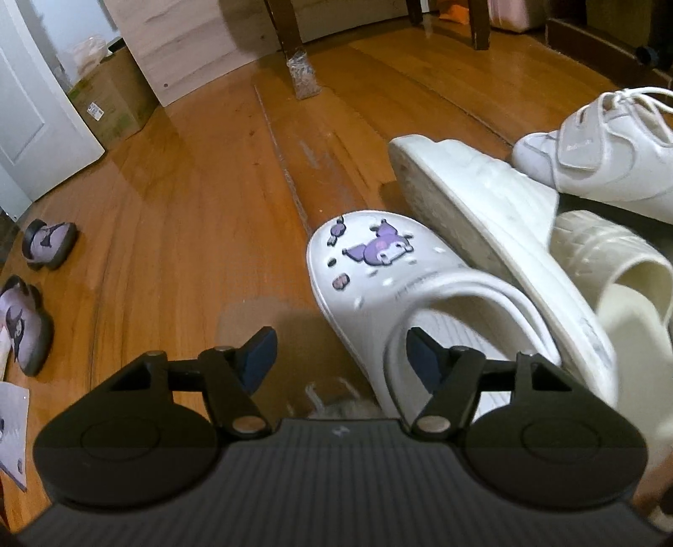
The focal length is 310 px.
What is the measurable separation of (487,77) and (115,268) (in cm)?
70.2

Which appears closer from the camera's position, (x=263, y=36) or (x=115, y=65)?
(x=115, y=65)

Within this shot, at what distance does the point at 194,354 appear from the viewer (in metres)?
0.274

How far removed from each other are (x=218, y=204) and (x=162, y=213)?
0.119 meters

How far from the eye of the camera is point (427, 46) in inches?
23.14

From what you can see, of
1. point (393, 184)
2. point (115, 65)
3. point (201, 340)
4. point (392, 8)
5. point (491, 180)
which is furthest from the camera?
point (392, 8)

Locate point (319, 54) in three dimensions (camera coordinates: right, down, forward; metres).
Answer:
(-0.059, -0.556, 0.694)

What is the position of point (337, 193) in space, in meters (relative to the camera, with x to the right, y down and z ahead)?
(-0.004, -0.080, 0.347)

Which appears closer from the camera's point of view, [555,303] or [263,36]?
[555,303]

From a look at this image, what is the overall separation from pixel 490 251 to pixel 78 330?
20.56 inches

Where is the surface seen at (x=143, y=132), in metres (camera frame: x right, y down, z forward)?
(-0.585, -0.387, 0.728)

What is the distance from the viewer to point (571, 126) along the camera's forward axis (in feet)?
0.638

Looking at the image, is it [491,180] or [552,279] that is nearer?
[552,279]

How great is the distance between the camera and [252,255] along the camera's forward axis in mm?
326

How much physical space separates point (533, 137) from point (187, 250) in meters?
0.418

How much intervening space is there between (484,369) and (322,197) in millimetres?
293

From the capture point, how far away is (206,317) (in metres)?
0.295

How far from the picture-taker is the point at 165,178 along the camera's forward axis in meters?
0.496

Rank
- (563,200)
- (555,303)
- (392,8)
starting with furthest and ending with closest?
(392,8) → (563,200) → (555,303)

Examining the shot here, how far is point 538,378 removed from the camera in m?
0.075

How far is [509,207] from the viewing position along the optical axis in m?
0.161

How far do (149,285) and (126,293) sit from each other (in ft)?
0.161

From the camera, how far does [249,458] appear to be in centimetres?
5.0
